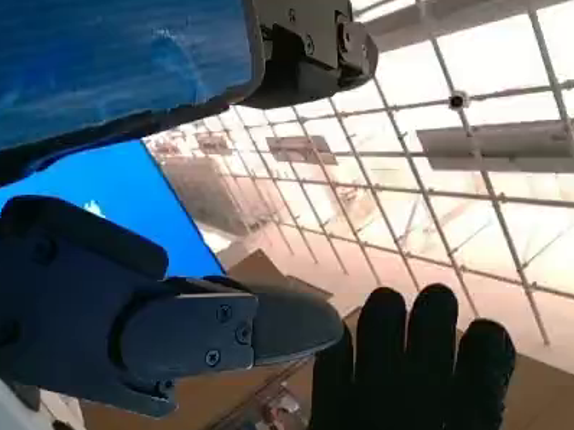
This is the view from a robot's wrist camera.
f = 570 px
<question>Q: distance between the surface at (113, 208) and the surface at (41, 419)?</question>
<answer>44.3 centimetres</answer>
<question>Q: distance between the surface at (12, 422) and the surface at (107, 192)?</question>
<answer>48.9 centimetres</answer>
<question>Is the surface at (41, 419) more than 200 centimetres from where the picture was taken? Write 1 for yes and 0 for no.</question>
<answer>0</answer>
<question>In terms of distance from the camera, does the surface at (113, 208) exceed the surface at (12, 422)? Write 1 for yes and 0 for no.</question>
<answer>1</answer>
